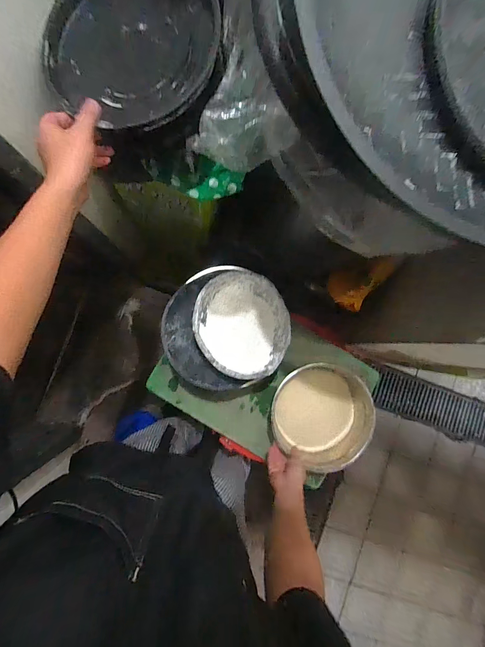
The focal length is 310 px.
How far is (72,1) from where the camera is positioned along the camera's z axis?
0.461 metres

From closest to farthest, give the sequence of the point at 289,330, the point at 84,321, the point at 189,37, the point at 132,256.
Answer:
1. the point at 189,37
2. the point at 289,330
3. the point at 132,256
4. the point at 84,321

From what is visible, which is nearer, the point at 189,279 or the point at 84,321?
the point at 189,279

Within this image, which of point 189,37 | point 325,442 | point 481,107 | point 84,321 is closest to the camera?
point 481,107

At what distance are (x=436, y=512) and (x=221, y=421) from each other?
56.58 inches

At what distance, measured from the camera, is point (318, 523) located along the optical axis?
148.8cm

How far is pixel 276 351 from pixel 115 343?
0.952 metres

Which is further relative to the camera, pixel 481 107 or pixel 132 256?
pixel 132 256

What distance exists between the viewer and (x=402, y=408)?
1636 mm

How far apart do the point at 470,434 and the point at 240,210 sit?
1696 millimetres

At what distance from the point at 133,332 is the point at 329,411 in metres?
0.988

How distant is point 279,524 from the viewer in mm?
586

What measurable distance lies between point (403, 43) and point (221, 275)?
1.847ft

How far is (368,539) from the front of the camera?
5.250ft

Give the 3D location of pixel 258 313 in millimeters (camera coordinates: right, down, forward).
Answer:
(45, -28, 856)

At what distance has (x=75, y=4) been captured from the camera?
18.21 inches

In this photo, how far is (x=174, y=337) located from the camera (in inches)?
29.71

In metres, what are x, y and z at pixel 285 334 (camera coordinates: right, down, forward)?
(0.114, 0.029, 0.807)

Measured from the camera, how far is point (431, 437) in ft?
5.321

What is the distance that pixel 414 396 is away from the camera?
5.349ft

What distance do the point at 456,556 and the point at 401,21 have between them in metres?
2.123

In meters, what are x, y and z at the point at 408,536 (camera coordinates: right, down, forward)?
(0.857, 1.102, 1.580)

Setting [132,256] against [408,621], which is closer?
[132,256]
